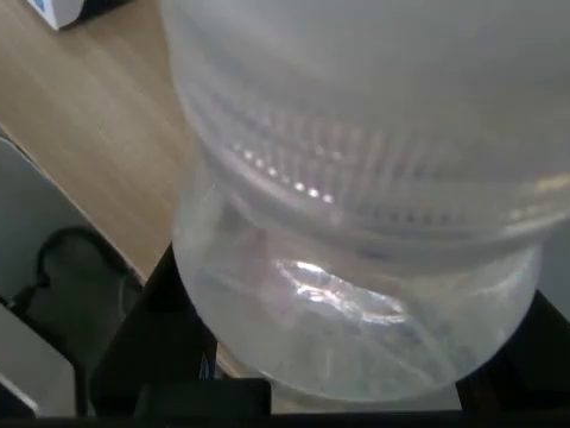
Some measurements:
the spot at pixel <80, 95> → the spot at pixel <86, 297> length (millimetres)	737
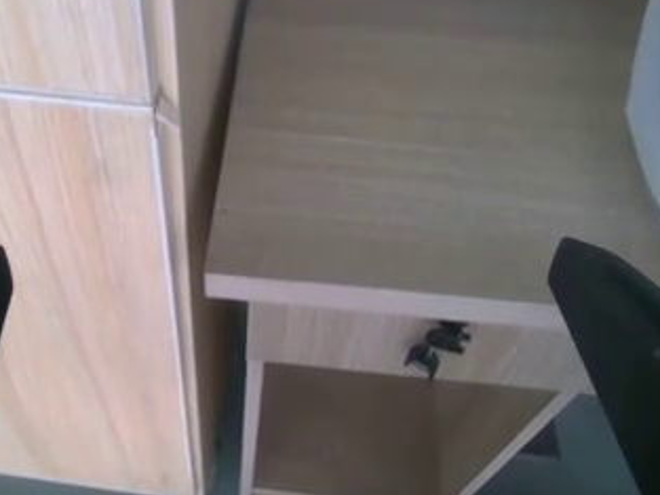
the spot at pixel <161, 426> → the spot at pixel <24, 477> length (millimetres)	381
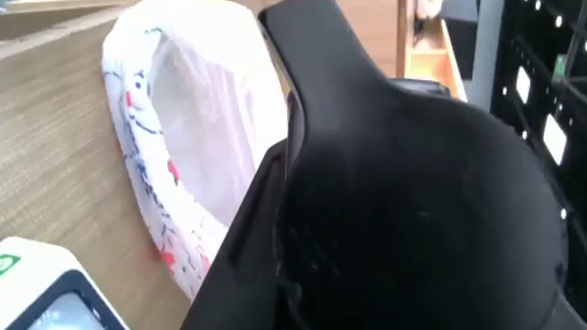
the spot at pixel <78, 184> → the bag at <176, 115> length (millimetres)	159
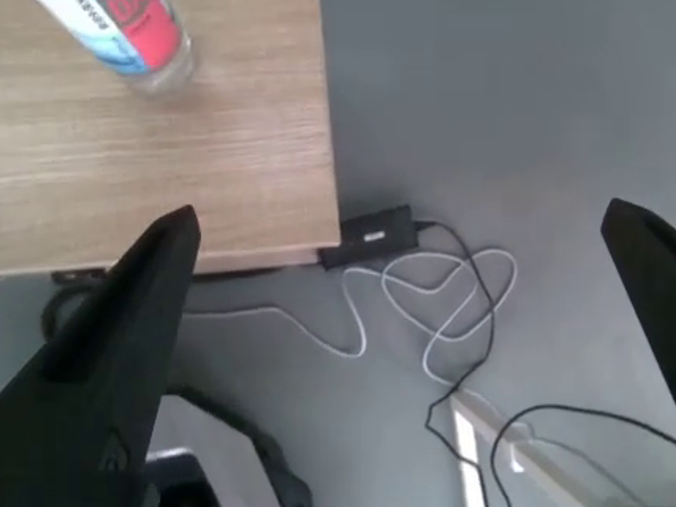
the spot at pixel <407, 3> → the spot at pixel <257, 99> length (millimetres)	943
